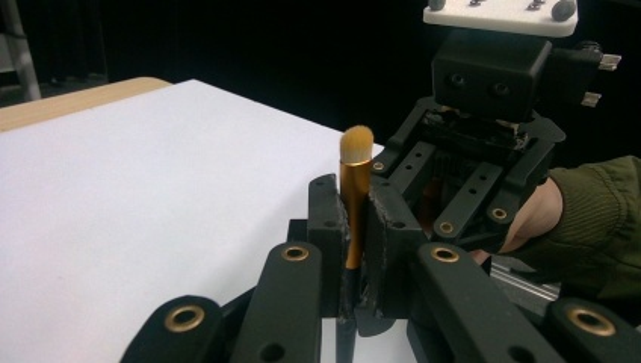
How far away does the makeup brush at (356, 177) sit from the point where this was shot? ~9.3 cm
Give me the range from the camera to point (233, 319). ~6.3 cm
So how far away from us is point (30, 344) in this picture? ~18.9 cm
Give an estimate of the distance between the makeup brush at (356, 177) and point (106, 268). ~23.1 cm
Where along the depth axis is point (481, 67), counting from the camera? ~14.3 cm
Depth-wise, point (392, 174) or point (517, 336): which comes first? point (517, 336)
